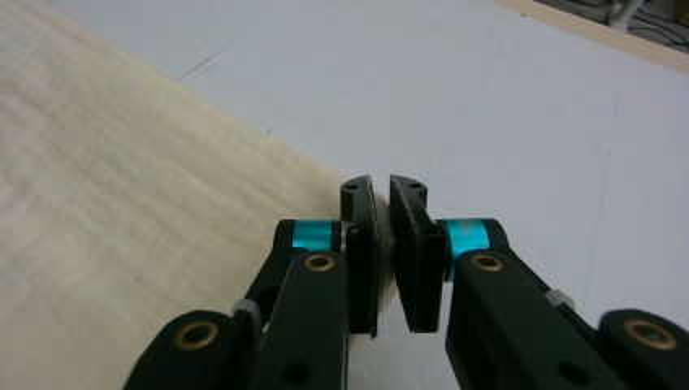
Q: How far is the spot at pixel (73, 203) located from the cloth at pixel (121, 187)? Measure in mm. Return JSON.
A: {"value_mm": 17}
Q: Depth reading at the cloth at pixel (121, 187)? Measure in mm. Return JSON.
A: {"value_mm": 141}
Q: i need the depth for the spot at pixel (598, 182)
Measure in mm. Return JSON.
A: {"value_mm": 164}
Q: Measure the straight-line distance from the spot at pixel (598, 182) to the spot at pixel (411, 117). Measure in mm. Return JSON.
A: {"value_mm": 92}
Q: How far back from the lens is the spot at pixel (73, 203)? Measure in mm. Return JSON.
A: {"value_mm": 135}
